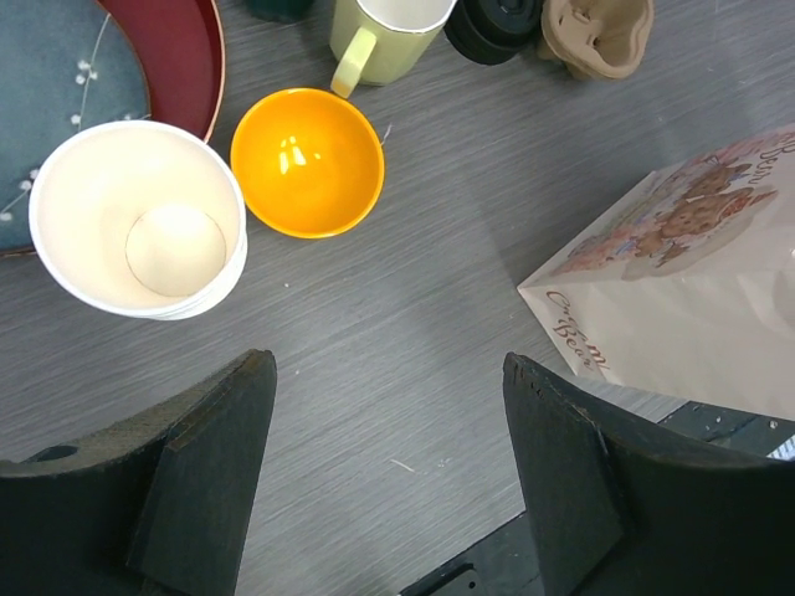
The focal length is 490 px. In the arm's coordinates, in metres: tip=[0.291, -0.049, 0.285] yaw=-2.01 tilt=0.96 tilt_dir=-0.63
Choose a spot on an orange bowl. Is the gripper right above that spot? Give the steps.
Orange bowl: at (307, 154)
Spot straight below the gripper: (307, 341)
Error right in the picture ≈ -0.004 m
Error up in the picture ≈ 0.150 m
Picture right, in the arm's axes = (cos(yaw), sin(yaw)) = (cos(-2.01), sin(-2.01)) = (-0.425, -0.905)
Picture up, in the arm's axes = (-sin(yaw), cos(yaw)) = (0.905, -0.425)
Move = error right × picture right + error up × picture up = -0.004 × (-0.425, -0.905) + 0.150 × (0.905, -0.425) = (0.137, -0.060) m
Target = tip + move = (0.291, -0.049) + (0.137, -0.060) = (0.428, -0.109) m
Length of the move = √(0.137² + (-0.060)²) = 0.150 m
Lined up (within 0.02 m)? 0.150 ≥ 0.02, so no
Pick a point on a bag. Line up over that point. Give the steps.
Bag: at (668, 298)
Spot straight below the gripper: (307, 341)
Error right in the picture ≈ 0.211 m
Error up in the picture ≈ 0.030 m
Picture right, in the arm's axes = (cos(yaw), sin(yaw)) = (cos(-2.01), sin(-2.01)) = (-0.425, -0.905)
Picture up, in the arm's axes = (-sin(yaw), cos(yaw)) = (0.905, -0.425)
Move = error right × picture right + error up × picture up = 0.211 × (-0.425, -0.905) + 0.030 × (0.905, -0.425) = (-0.063, -0.204) m
Target = tip + move = (0.291, -0.049) + (-0.063, -0.204) = (0.228, -0.253) m
Length of the move = √((-0.063)² + (-0.204)²) = 0.214 m
Already lined up (within 0.02 m)? 0.214 ≥ 0.02, so no
